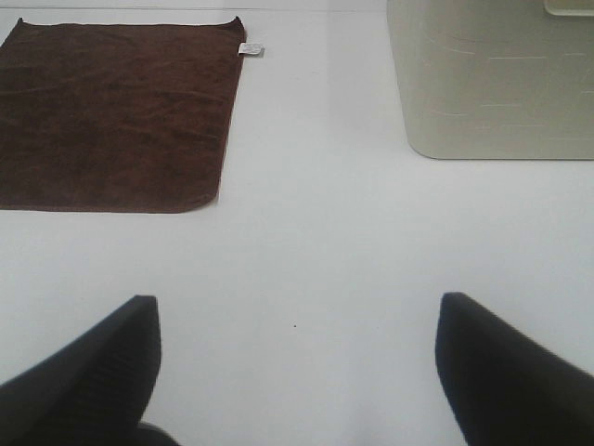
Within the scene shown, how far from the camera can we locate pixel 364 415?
0.331 metres

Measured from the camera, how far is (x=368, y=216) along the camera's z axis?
43.6cm

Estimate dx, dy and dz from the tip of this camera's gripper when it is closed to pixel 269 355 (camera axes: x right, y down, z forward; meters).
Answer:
(-0.021, 0.083, 0.238)

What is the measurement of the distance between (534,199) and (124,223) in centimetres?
38.6

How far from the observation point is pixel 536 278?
1.290 feet

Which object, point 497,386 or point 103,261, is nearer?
point 497,386

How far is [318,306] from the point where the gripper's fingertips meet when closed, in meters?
0.267

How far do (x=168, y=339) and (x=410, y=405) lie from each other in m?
0.189

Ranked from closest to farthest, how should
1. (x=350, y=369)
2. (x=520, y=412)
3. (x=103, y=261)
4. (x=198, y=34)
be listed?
(x=520, y=412) < (x=350, y=369) < (x=103, y=261) < (x=198, y=34)

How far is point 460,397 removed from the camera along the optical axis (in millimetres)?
107

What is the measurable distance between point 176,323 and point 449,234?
0.817 feet

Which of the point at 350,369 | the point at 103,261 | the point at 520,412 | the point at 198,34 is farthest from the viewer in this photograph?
the point at 198,34

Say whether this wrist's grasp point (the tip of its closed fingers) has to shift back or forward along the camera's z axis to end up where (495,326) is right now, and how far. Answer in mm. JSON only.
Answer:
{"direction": "back", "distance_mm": 22}

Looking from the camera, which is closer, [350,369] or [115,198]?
[350,369]

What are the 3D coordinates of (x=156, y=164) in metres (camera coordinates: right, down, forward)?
(-0.143, -0.043, 0.473)

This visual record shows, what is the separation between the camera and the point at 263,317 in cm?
37.7

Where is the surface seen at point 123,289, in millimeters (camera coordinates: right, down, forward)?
(-146, 69, 394)

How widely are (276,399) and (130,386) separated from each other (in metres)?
0.260

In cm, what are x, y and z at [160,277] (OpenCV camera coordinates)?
(-11.8, 6.0, 40.1)

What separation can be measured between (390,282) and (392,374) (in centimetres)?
7.7

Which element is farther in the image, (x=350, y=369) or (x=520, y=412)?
(x=350, y=369)

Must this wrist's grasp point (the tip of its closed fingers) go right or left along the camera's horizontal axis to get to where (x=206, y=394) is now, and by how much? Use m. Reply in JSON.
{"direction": "left", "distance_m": 0.067}

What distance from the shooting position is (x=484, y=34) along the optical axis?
352 millimetres

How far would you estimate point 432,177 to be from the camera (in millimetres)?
462

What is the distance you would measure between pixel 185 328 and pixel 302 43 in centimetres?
39.4

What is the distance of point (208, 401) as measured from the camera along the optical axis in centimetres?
33.9

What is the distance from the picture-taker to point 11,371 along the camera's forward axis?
1.163 feet
